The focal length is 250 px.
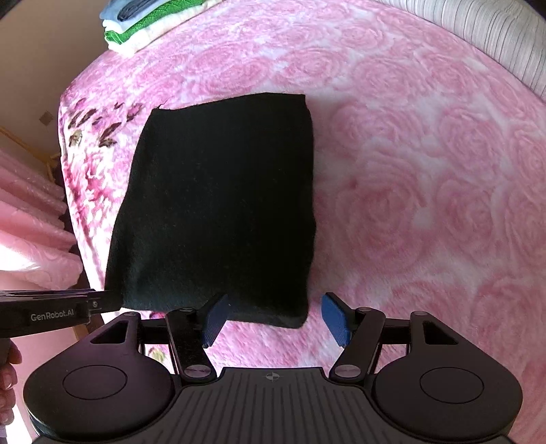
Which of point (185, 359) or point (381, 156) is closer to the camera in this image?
point (185, 359)

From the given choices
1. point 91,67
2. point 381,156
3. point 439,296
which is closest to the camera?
point 439,296

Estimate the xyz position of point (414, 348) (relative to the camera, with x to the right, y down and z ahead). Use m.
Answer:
(0.044, 0.033, 0.063)

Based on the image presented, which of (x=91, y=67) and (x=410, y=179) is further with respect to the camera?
(x=91, y=67)

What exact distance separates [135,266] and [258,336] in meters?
0.143

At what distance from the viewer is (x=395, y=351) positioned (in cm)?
16.7

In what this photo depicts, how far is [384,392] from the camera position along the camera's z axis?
0.156ft

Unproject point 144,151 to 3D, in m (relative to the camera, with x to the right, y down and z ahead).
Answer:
(-0.147, -0.105, 0.269)

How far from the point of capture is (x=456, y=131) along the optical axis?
233 mm

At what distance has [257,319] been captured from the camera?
20.6 centimetres

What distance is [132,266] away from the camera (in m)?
0.239

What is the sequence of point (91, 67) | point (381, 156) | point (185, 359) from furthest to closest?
point (91, 67) > point (381, 156) > point (185, 359)

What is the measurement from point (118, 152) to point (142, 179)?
0.375 ft

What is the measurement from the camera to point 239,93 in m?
0.309

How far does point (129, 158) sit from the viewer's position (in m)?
0.305

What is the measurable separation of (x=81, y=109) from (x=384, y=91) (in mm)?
609

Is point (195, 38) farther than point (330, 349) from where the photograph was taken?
Yes

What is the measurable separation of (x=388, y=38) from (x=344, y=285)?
423 mm

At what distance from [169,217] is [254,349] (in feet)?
0.490

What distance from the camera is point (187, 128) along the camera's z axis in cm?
26.9

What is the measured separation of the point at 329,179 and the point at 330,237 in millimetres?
63

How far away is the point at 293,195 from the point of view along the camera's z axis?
0.740 feet

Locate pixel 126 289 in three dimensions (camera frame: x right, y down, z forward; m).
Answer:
(-0.147, 0.052, 0.235)
